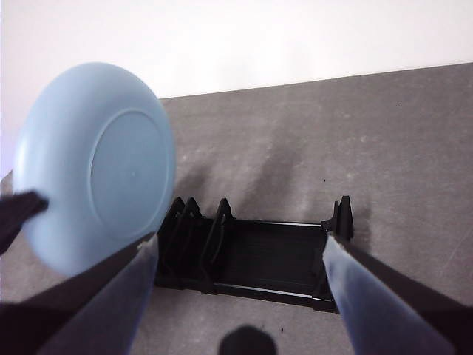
**Relative to the gripper, how far over to the left or right is the plate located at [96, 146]? Roughly is fine.**
Left: 133 millimeters

**What lateral correction lines the TCP up with the dark rack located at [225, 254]? Roughly is fine.**
Left: 24 millimeters

**In the camera's picture, would you move the gripper up or down to point at the dark rack?**
Down

